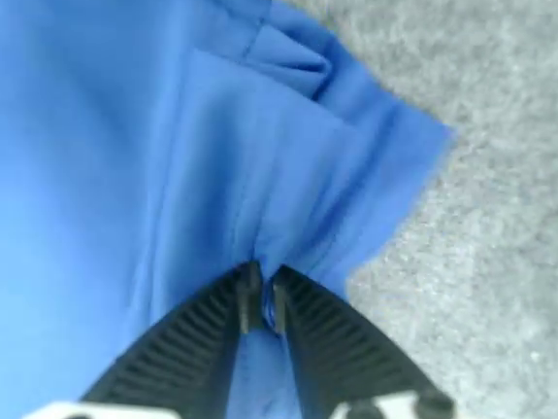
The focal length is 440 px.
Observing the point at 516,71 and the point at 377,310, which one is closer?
the point at 516,71

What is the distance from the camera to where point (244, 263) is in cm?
13.3

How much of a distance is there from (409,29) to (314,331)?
0.087m

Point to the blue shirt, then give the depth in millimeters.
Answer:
(123,143), 134 millimeters

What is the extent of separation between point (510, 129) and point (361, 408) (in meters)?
0.095

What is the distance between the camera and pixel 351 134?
0.123 metres

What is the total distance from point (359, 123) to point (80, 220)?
0.299ft

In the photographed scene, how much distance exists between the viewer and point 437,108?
12.9 cm

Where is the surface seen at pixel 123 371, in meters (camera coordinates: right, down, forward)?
(-0.030, 0.031, 0.086)

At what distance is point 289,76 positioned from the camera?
121 mm

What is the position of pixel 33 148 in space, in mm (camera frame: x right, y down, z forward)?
(-74, -18, 133)

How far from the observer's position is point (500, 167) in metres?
0.132

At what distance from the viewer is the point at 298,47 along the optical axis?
11.9 centimetres

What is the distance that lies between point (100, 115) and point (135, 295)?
0.058 m

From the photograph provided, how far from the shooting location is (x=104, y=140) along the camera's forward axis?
0.133m

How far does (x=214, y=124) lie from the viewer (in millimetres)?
126
